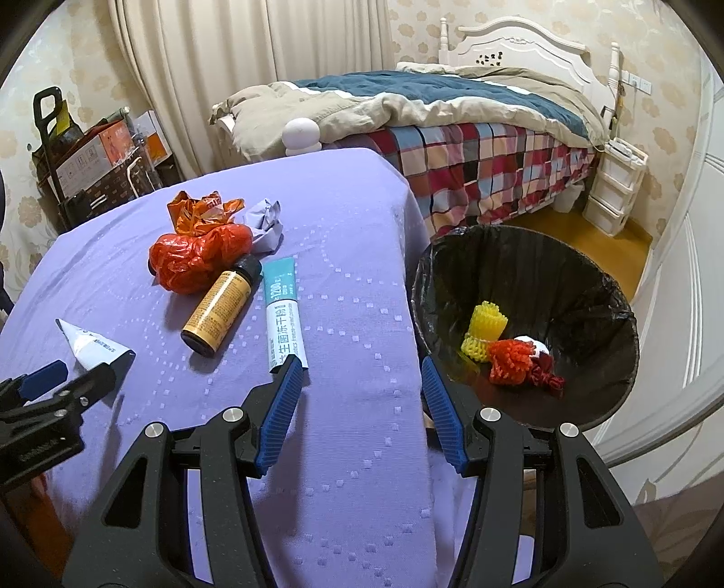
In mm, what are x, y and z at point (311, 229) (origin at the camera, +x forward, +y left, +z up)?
(217, 41, 50)

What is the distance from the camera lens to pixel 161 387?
129mm

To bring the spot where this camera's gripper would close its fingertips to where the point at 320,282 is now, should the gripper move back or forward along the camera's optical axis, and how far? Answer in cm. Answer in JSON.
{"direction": "forward", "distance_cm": 4.5}

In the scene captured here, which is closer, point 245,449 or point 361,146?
point 245,449

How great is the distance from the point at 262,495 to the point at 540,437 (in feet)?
0.364

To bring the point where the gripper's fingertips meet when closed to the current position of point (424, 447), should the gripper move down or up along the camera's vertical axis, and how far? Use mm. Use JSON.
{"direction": "down", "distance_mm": 30}

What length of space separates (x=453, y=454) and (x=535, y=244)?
343 mm

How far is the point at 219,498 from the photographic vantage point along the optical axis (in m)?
0.043

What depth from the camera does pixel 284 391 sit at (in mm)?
92

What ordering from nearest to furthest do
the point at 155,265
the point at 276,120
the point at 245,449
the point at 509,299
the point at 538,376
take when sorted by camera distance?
the point at 245,449 → the point at 155,265 → the point at 538,376 → the point at 509,299 → the point at 276,120

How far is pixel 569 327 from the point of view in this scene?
30.9cm

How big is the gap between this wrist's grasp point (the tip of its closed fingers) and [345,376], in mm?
10

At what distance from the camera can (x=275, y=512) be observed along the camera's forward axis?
0.086 metres

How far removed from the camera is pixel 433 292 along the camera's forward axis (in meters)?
0.274

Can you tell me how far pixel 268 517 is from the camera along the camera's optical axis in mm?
84

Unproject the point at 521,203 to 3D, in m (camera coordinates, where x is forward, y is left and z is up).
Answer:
(0.876, -0.585, 0.327)

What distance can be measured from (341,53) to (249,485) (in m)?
2.478

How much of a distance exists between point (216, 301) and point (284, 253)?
2.72 inches

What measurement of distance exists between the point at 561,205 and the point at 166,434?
1824 mm

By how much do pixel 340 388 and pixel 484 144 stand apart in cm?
73.8

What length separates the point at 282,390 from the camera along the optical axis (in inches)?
3.61

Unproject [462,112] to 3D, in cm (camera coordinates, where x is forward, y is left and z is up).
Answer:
(52.9, -23.3, 42.2)

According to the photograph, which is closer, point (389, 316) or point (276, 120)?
point (389, 316)

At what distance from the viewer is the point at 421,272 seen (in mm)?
279

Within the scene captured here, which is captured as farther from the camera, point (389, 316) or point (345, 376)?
point (389, 316)

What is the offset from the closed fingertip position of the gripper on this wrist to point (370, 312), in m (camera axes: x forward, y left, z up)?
(0.026, -0.003, 0.025)

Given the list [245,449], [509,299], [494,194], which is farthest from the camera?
[494,194]
